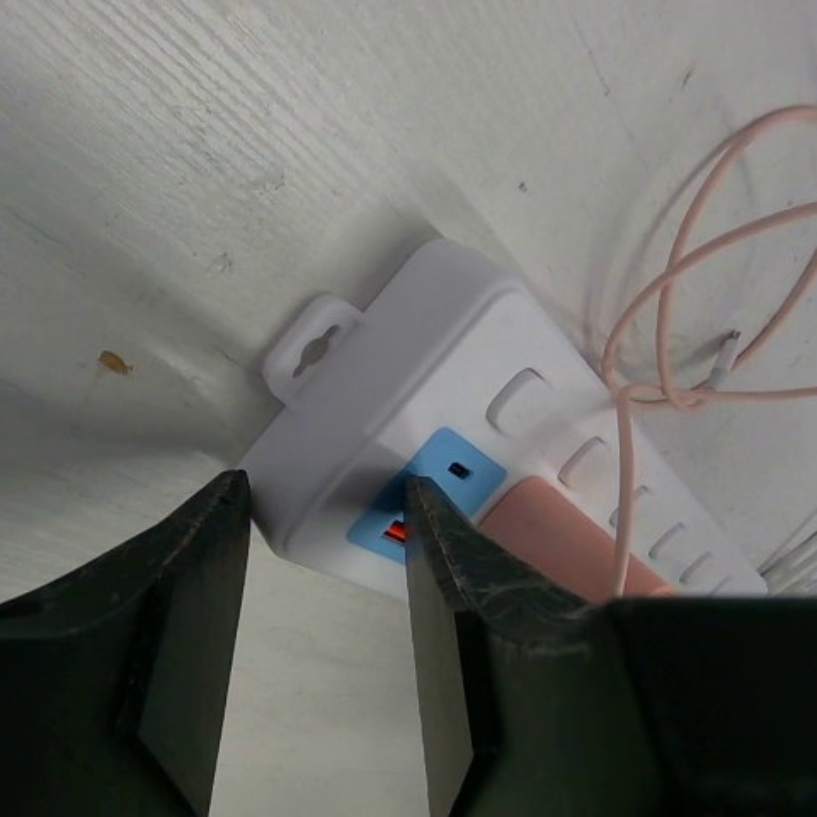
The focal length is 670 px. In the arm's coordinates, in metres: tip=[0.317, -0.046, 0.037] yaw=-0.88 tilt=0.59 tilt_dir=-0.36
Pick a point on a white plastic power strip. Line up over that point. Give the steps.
White plastic power strip: at (455, 349)
Where the gripper would land: (325, 490)
Error right in the picture ≈ 0.025 m
Error up in the picture ≈ 0.033 m
Picture right, in the arm's axes = (cos(yaw), sin(yaw)) = (cos(-0.88), sin(-0.88)) = (0.637, -0.771)
Picture up, in the arm's axes = (-sin(yaw), cos(yaw)) = (0.771, 0.637)
Move = error right * picture right + error up * picture up = 0.025 * (0.637, -0.771) + 0.033 * (0.771, 0.637) = (0.041, 0.002) m
New position = tip + move = (0.317, -0.046) + (0.041, 0.002) = (0.358, -0.044) m
Length of the move = sqrt(0.041^2 + 0.002^2) = 0.041 m
Lined up before the move (within 0.02 m)? 0.041 >= 0.02, so no
